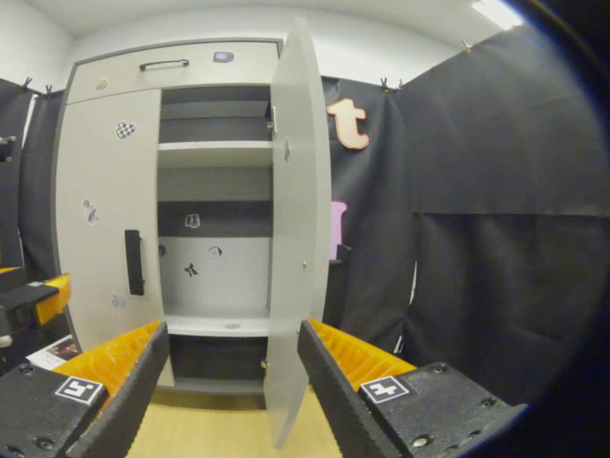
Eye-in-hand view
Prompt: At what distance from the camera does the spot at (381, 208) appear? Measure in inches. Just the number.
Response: 46.8

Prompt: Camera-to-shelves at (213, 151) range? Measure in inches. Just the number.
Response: 19.5

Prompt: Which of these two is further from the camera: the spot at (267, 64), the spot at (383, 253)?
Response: spot at (383, 253)

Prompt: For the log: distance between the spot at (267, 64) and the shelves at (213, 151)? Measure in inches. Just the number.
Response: 10.7

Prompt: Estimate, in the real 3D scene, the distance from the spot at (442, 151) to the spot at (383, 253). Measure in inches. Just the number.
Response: 23.6

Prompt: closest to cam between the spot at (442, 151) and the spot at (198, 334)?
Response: spot at (198, 334)

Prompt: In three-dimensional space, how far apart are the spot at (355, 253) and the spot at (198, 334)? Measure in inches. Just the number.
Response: 32.3

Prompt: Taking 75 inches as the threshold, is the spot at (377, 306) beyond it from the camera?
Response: no

